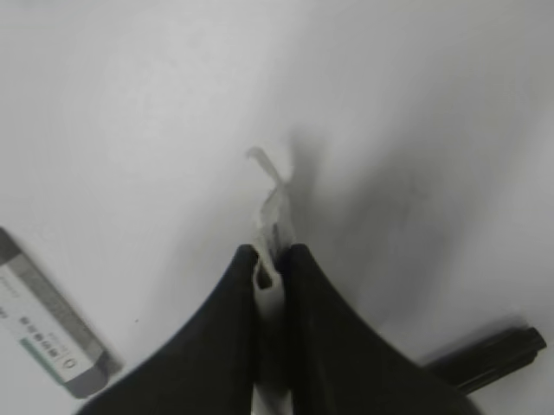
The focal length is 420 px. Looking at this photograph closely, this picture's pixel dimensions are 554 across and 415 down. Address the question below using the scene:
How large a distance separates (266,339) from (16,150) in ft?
0.328

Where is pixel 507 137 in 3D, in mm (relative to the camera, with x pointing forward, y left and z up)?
(132, -71, 17)

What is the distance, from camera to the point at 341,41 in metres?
0.125

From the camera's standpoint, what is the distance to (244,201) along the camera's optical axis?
139 mm

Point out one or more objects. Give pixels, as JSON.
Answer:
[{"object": "crumpled white waste-paper wrapper", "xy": [274, 203]}]

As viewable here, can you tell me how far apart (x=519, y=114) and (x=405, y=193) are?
0.041 meters

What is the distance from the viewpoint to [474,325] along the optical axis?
0.150 metres

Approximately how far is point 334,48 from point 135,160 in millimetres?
70

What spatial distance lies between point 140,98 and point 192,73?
1.8 centimetres

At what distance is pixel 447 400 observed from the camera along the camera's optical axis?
0.056m

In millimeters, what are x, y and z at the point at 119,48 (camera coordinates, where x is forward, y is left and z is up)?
(126, 47, 42)

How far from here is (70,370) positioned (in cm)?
14.4

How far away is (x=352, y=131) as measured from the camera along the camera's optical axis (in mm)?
132

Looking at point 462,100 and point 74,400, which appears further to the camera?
point 74,400

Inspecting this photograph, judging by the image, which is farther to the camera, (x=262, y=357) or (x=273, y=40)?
(x=273, y=40)

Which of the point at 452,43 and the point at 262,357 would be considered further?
the point at 452,43

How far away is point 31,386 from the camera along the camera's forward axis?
15.9 centimetres

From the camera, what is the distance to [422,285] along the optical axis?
0.146 m
